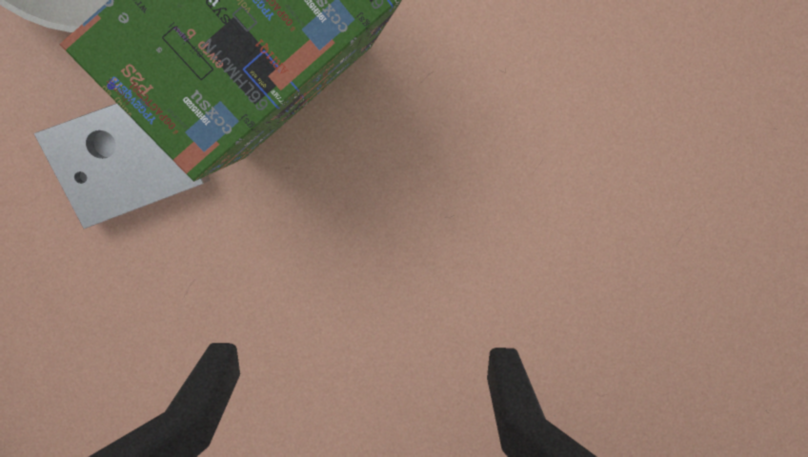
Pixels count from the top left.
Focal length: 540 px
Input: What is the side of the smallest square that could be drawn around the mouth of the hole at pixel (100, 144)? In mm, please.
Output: 16
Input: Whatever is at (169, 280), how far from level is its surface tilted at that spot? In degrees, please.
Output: 0
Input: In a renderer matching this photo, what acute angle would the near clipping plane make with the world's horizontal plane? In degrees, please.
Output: 14
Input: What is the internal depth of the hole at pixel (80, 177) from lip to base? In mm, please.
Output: 8
